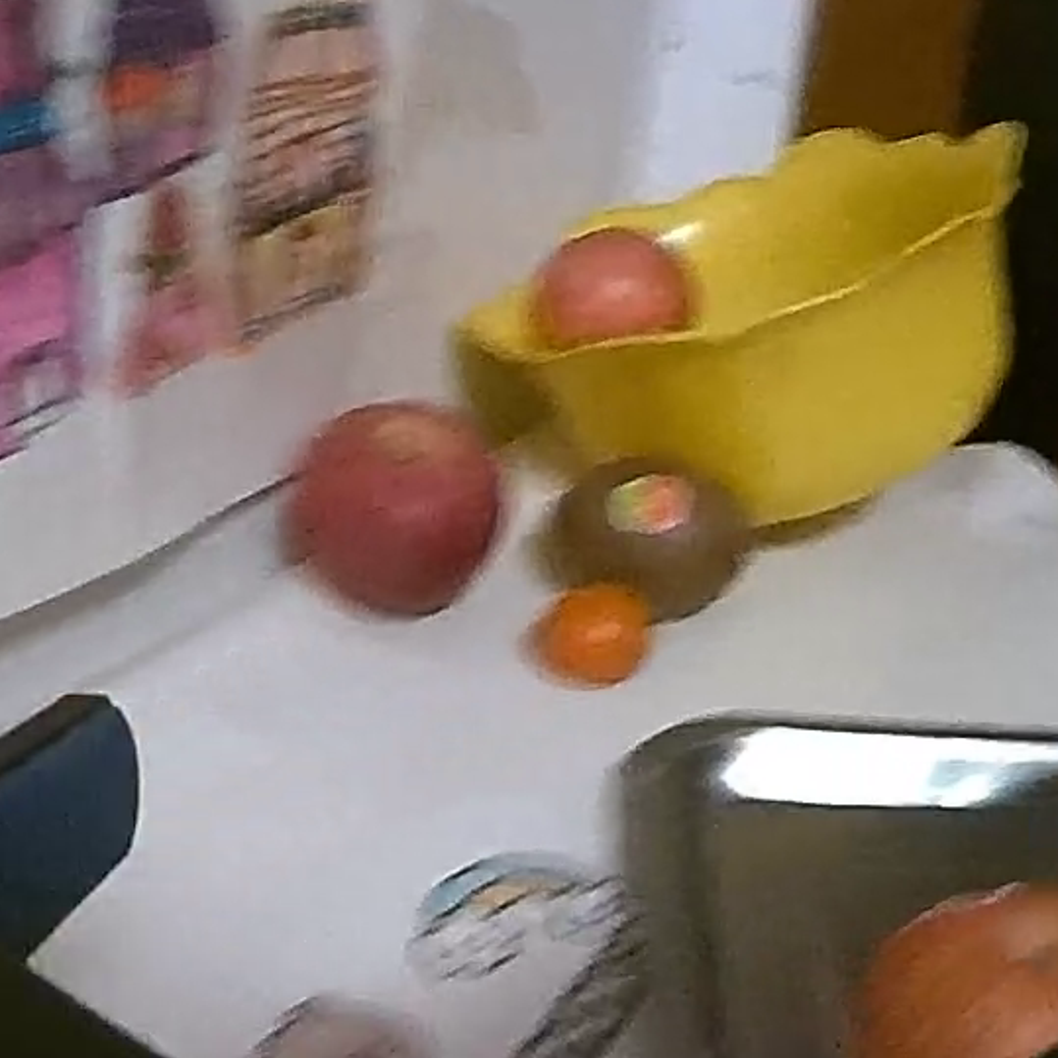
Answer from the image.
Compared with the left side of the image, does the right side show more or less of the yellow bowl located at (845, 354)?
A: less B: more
B
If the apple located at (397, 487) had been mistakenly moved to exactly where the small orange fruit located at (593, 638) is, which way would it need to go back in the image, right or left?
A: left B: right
A
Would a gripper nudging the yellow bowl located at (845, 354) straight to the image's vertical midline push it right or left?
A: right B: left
B
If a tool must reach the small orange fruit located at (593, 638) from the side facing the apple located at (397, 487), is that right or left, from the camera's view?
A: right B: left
B
